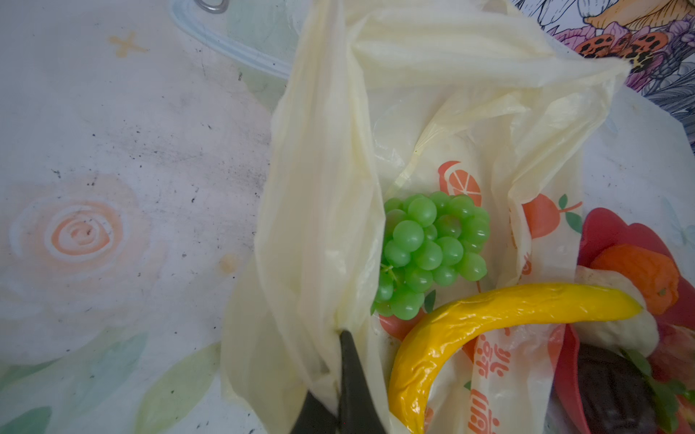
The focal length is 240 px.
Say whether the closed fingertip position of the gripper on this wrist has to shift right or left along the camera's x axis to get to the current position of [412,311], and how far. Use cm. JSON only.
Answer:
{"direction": "right", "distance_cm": 5.0}

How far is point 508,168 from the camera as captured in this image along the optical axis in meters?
0.211

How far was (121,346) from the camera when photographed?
13.8 cm

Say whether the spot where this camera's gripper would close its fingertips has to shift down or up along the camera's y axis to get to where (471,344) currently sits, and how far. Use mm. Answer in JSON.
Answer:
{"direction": "down", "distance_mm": 47}

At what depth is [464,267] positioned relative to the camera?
0.172 m

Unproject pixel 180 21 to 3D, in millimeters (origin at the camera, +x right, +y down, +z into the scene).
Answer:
(-131, -145, 202)

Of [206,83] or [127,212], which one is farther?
[206,83]

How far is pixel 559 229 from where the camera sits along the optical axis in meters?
0.194

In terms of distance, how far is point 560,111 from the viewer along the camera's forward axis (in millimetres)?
185

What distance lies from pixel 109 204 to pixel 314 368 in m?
0.163

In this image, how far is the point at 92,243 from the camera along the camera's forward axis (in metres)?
0.145

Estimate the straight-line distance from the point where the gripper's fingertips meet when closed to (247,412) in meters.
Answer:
0.101

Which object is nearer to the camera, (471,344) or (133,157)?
(133,157)

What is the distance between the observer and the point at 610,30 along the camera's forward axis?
443 millimetres

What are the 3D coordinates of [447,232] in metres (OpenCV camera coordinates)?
(0.078, 0.016, 0.174)

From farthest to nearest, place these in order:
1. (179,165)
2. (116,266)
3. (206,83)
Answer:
(206,83)
(179,165)
(116,266)

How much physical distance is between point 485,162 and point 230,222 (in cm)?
22.5

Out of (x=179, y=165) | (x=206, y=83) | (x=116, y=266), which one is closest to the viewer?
(x=116, y=266)

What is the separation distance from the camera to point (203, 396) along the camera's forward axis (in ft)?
0.471

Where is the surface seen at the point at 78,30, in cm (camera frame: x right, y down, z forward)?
(-18.6, -12.0, 17.4)

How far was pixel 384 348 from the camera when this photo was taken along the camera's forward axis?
7.29 inches

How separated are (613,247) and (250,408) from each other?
37.6cm

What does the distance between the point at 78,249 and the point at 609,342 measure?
1.253 ft

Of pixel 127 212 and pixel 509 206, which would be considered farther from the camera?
pixel 509 206

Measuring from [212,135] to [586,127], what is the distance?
0.281 metres

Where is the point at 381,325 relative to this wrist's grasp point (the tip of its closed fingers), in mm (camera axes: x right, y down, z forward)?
(33, 33, 94)

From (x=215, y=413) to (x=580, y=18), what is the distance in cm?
72.2
